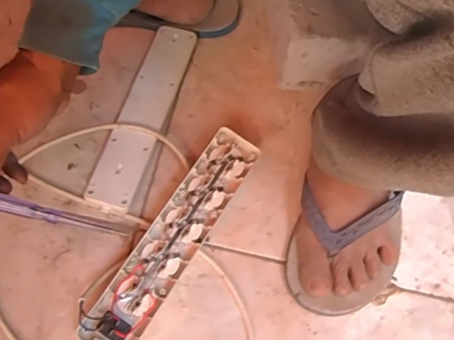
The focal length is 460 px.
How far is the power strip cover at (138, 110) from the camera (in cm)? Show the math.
Edge pixels: (184, 30), (105, 207)
True size ≈ 24.2 cm
Apparent size = √((184 - 105)² + (207 - 30)²) = 194 px
Depth = focal length · true size / apparent size = 460 · 24.2 / 194 = 57.4 cm
